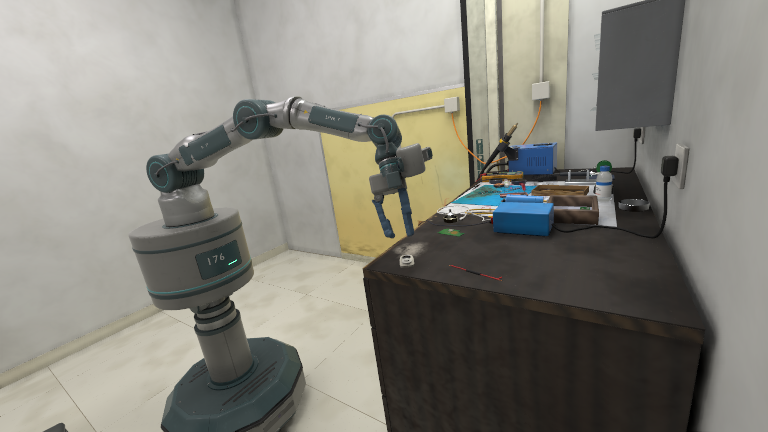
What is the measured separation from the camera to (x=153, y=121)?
7.273 ft

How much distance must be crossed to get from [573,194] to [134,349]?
2459mm

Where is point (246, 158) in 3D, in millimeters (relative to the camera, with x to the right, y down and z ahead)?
(-1229, -514, 2815)

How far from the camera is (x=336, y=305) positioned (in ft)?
6.815

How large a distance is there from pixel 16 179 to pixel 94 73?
0.752 metres

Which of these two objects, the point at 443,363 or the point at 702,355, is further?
the point at 443,363

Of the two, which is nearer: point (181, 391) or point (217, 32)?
point (181, 391)

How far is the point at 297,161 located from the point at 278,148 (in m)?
0.255

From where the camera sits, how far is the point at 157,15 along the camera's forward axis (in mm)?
2206

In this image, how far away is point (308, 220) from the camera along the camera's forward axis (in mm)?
2962

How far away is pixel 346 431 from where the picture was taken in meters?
1.196

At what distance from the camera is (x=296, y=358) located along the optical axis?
54.65 inches

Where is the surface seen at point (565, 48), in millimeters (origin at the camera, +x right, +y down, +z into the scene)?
(879, -811, 1524)

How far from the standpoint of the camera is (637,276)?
58.9 cm

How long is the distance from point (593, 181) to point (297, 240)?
2571 mm

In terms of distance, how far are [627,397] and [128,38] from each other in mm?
2994

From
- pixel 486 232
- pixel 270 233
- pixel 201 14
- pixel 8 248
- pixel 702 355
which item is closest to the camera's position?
pixel 702 355

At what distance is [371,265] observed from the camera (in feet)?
2.581

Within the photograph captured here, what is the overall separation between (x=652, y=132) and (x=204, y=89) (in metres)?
2.823

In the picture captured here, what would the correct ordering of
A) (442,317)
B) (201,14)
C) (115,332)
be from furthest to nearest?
(201,14)
(115,332)
(442,317)

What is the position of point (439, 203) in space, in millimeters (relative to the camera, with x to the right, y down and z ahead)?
(378, -85, 2144)

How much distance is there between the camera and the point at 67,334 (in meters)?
1.904

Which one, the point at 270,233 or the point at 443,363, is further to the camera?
the point at 270,233
